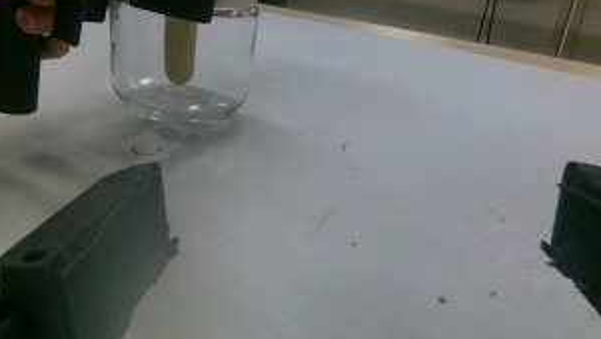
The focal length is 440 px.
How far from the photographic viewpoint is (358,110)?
317 millimetres

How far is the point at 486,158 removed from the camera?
0.856 ft

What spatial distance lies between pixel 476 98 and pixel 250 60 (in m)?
0.18

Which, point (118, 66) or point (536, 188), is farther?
point (118, 66)

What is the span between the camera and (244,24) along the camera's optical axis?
25.0cm

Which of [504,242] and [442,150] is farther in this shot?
[442,150]

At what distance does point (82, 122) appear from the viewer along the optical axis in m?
0.31

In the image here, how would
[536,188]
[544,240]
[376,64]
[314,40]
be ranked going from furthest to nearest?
[314,40], [376,64], [536,188], [544,240]

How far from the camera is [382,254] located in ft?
0.65

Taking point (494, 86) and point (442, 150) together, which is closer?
point (442, 150)

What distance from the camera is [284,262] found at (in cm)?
19.5

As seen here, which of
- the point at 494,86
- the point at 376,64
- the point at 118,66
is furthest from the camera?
the point at 376,64

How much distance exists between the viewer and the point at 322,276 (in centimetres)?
18.8

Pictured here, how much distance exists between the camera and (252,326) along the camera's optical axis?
0.555ft

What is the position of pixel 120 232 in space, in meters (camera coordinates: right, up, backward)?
(-0.030, -0.011, -0.075)

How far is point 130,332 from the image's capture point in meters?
0.17

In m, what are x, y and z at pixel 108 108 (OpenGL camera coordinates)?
(-0.143, 0.046, -0.328)

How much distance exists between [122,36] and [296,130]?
0.12 meters

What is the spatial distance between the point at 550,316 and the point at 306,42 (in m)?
0.35

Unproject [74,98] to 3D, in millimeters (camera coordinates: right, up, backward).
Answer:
(-176, 56, -345)

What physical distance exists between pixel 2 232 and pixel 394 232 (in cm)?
19.0

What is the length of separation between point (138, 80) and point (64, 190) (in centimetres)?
7.4

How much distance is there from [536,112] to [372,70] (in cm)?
13.8
